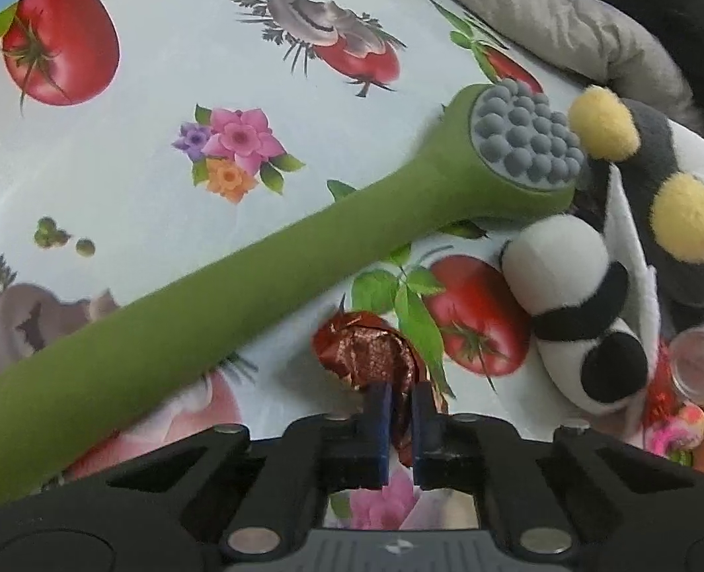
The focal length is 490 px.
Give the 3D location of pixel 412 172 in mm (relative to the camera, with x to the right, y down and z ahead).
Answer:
(29, -54, 233)

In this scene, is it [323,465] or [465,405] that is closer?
[323,465]

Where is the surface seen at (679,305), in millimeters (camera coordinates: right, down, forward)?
(250, 16, 320)

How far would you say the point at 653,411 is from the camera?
25.7cm

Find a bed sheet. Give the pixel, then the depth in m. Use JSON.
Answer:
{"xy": [151, 233], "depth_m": 0.186}

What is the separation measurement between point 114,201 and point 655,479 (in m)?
0.199

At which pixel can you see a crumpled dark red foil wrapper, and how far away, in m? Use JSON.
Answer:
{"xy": [366, 349], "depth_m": 0.161}

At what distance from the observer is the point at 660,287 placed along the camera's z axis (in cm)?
31.3

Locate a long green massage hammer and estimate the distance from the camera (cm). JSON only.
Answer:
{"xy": [244, 286], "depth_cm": 16.9}

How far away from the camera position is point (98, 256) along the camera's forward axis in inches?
6.72

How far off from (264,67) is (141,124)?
0.085 meters

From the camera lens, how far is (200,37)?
0.784 feet

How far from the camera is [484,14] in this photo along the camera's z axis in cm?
42.0

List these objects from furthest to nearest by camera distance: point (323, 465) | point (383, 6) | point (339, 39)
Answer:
1. point (383, 6)
2. point (339, 39)
3. point (323, 465)

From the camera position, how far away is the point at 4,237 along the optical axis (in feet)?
0.497

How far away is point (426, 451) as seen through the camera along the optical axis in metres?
0.099

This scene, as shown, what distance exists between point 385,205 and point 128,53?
0.492 feet

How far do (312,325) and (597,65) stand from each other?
1.377 ft

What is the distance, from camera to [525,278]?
0.796 ft

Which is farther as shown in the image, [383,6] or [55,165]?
[383,6]
